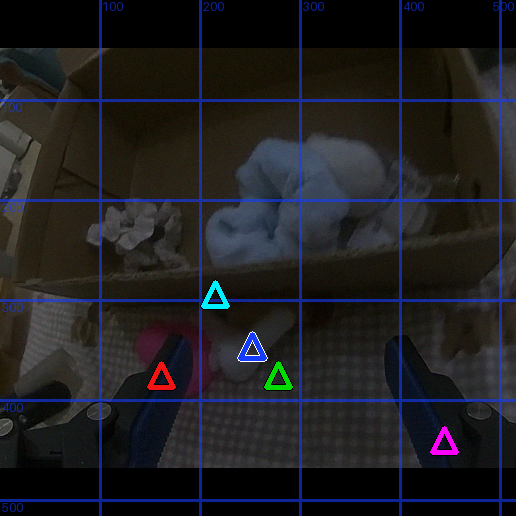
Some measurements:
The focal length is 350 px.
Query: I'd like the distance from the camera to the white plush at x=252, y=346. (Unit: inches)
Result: 7.4 in
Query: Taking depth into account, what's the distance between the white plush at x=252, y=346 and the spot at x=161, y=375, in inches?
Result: 3.8 in
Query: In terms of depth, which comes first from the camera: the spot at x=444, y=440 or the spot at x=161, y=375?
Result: the spot at x=444, y=440
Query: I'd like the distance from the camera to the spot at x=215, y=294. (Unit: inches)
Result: 7.4 in
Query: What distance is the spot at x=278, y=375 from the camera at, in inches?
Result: 7.6 in
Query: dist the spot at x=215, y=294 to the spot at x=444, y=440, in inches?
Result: 5.6 in
